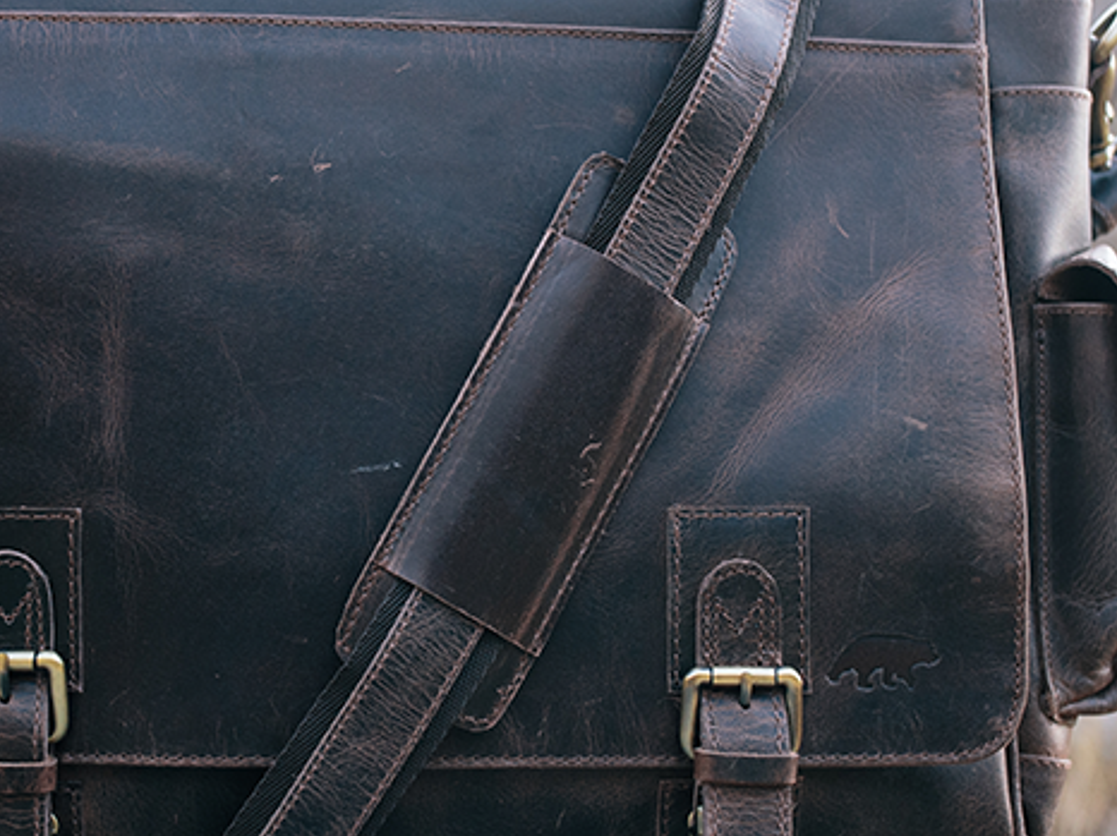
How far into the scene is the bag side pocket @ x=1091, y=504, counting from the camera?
50.0 centimeters
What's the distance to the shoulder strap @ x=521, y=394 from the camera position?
46.4 centimeters
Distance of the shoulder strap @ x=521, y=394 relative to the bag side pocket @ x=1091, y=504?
18.4 centimeters
